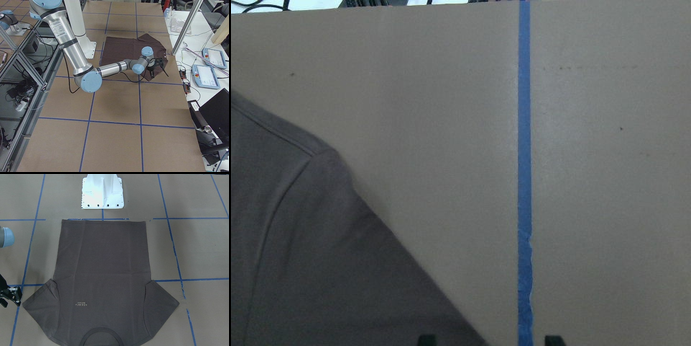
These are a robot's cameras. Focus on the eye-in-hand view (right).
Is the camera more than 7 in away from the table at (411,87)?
Yes

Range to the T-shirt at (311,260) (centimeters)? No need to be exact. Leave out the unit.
25

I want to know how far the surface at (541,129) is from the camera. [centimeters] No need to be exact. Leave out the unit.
27

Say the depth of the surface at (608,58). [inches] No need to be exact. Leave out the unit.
11

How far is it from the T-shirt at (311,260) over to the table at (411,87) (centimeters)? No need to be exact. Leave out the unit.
17

